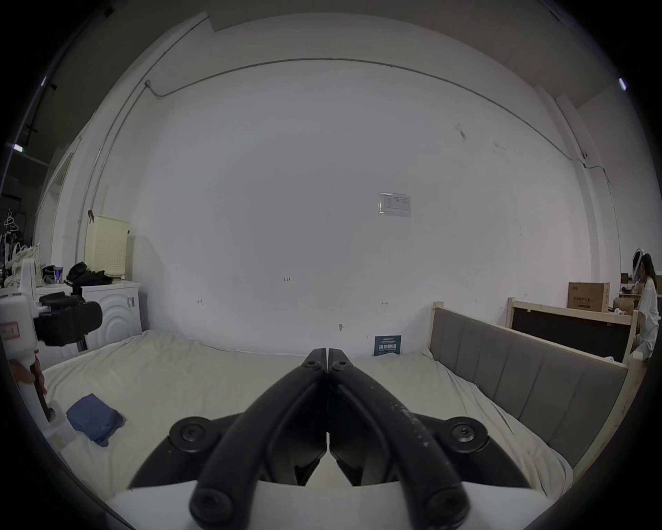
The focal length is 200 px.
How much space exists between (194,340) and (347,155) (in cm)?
164.6

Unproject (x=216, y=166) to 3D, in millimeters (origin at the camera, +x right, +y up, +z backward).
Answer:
(-873, 752, -1205)

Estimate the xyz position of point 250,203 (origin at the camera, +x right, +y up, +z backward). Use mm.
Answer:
(-540, 415, -1203)

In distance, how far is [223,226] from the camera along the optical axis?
1.195 metres

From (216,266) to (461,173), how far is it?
1.978 meters

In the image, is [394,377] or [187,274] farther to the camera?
[187,274]

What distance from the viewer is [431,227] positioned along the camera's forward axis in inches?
48.04

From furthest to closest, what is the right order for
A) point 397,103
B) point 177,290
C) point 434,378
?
point 397,103
point 177,290
point 434,378

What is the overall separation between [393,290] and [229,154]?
153.8 cm

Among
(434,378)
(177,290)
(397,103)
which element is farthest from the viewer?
(397,103)

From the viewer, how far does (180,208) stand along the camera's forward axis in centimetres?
119.3

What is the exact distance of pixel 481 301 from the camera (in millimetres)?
1207

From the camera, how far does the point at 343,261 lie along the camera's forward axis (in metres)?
1.202

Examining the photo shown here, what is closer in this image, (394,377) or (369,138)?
(394,377)

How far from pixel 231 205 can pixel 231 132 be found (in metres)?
0.677

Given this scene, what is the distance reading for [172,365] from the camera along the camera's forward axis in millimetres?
680

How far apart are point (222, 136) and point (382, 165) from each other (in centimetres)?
129.5

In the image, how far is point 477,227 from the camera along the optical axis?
1228 mm

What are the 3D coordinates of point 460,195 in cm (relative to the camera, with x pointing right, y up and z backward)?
(99.0, 53.9, -123.4)

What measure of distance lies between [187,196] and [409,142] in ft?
5.808

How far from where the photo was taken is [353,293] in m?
1.195

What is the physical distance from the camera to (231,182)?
120.4 cm

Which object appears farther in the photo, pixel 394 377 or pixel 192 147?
pixel 192 147
